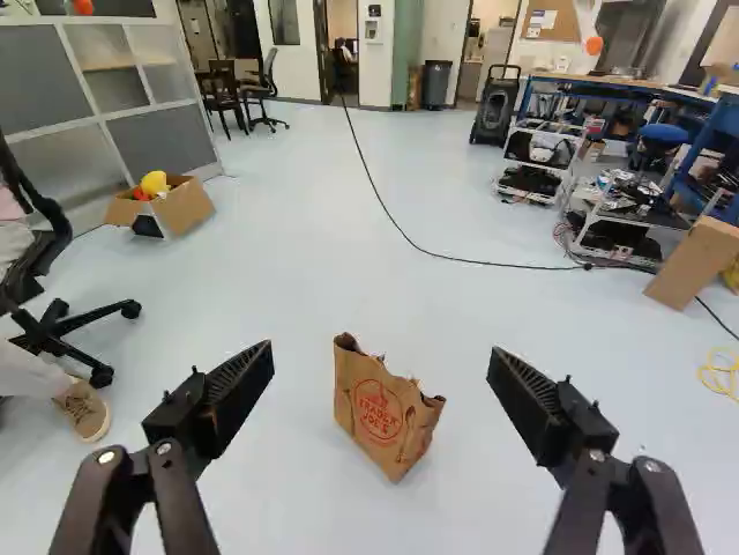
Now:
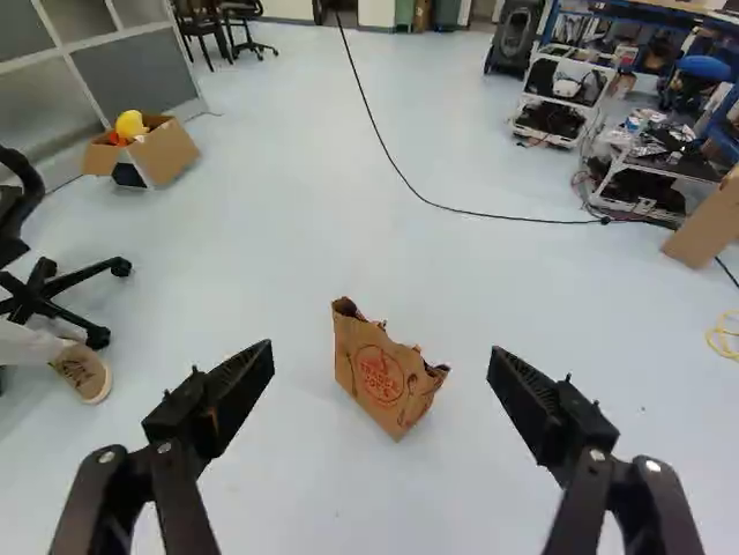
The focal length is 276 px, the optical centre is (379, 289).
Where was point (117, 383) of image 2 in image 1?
[115, 421]
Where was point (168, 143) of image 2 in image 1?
[187, 199]
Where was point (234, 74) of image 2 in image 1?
[250, 143]
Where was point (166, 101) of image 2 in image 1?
[189, 164]
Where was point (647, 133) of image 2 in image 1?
[616, 189]
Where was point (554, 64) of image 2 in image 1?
[529, 135]
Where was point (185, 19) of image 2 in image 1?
[207, 96]
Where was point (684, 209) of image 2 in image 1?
[660, 255]
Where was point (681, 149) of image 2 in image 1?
[650, 202]
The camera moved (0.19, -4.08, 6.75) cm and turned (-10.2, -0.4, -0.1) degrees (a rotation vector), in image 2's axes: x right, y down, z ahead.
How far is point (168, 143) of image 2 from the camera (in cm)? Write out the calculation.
Match in image 1: (187, 199)
Lens distortion: small
Without the rotation = (187, 199) rotated by (10.2, 0.4, 0.1) degrees = (175, 141)
Disparity in x = 175 - 168 = 7 px, too small to triangulate
Depth ~ 161.3 cm
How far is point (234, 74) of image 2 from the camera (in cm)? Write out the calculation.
Match in image 1: (250, 143)
Lens distortion: small
Without the rotation = (250, 143) rotated by (10.2, 0.4, 0.1) degrees = (237, 73)
Disparity in x = 237 - 234 = 3 px, too small to triangulate
Depth ~ 334.3 cm
